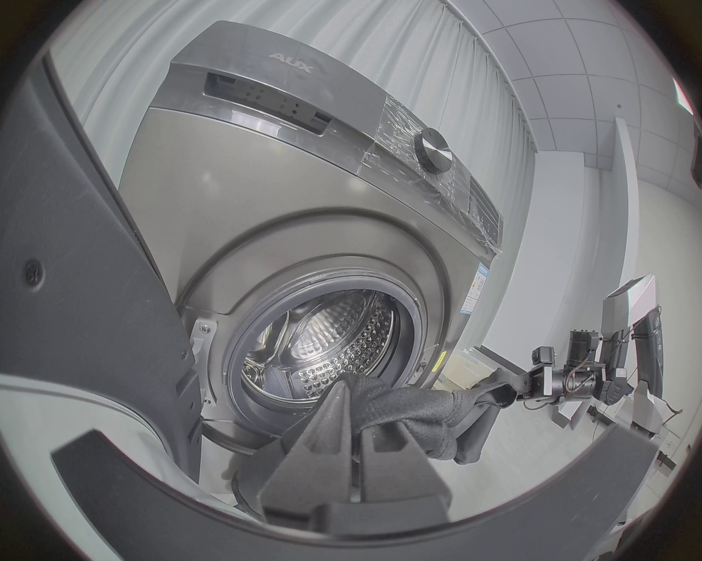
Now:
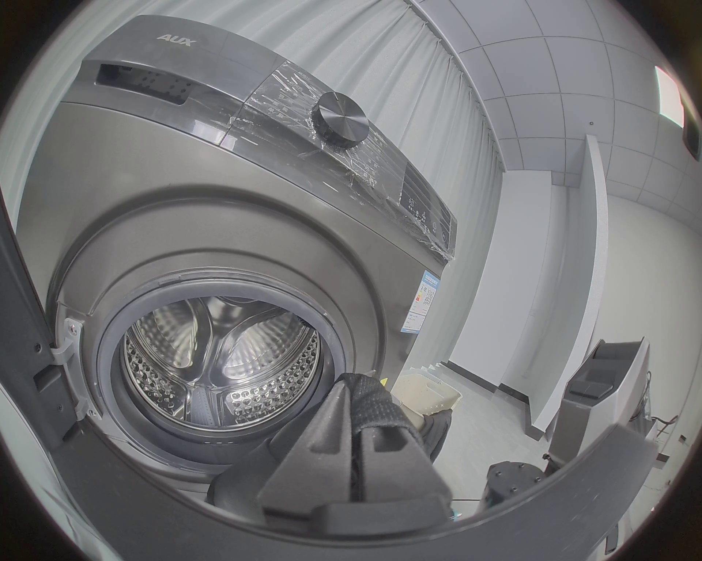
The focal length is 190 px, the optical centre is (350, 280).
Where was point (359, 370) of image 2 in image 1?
[427, 343]
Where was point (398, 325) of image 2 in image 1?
[459, 307]
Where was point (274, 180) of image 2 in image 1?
[394, 203]
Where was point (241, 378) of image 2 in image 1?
[308, 357]
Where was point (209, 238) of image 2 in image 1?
[346, 246]
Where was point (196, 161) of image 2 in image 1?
[341, 188]
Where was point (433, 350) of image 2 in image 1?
[467, 333]
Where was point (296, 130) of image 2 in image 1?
[408, 164]
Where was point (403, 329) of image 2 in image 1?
[461, 310]
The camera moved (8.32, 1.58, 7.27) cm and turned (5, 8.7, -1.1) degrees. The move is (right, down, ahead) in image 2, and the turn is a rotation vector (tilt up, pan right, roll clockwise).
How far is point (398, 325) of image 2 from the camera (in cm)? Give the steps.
In image 1: (459, 307)
Lens distortion: too large to triangulate
Estimated depth ~ 29.8 cm
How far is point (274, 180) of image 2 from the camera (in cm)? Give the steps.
In image 1: (394, 203)
Lens distortion: too large to triangulate
Estimated depth ~ 14.3 cm
